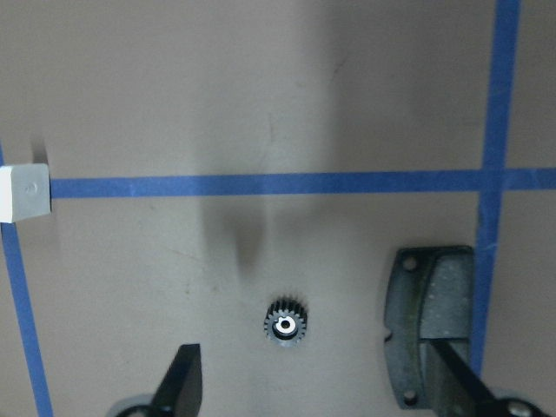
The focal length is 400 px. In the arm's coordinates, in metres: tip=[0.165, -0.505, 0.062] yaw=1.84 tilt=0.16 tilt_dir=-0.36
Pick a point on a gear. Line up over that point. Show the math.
Gear: at (287, 314)
Where the gripper would land: (313, 292)
Offset right in the image ≈ -0.014 m
Offset up in the image ≈ -0.010 m
Image right, in the arm's axes = (cos(yaw), sin(yaw)) = (cos(1.84), sin(1.84)) = (-0.266, 0.964)
Image up, in the arm's axes = (-sin(yaw), cos(yaw)) = (-0.964, -0.266)
Move = offset right × image right + offset up × image up = -0.014 × (-0.266, 0.964) + (-0.010) × (-0.964, -0.266) = (0.013, -0.011) m
Target = tip + move = (0.165, -0.505) + (0.013, -0.011) = (0.178, -0.516) m
Distance to move = √(0.013² + (-0.011)²) = 0.017 m
Lined up before the move (within 0.02 m)? 0.017 < 0.02, so yes
